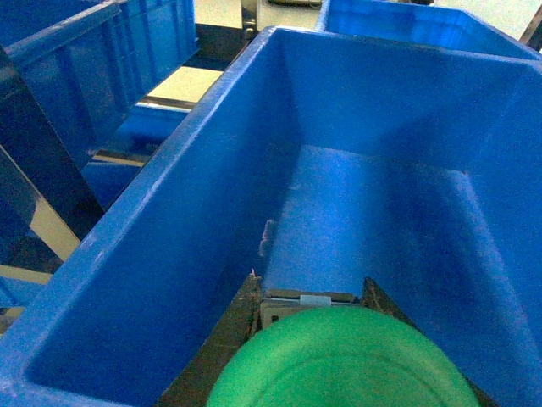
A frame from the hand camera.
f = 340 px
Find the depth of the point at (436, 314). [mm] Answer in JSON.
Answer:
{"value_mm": 343}
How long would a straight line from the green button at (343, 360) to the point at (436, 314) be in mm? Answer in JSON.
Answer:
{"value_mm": 328}
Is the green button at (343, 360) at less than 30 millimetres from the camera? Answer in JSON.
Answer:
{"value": false}
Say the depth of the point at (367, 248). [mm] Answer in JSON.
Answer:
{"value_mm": 399}
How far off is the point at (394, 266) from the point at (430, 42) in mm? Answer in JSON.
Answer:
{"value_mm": 703}
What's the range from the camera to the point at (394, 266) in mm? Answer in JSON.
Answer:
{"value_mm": 383}
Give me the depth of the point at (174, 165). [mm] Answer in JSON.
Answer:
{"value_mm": 208}
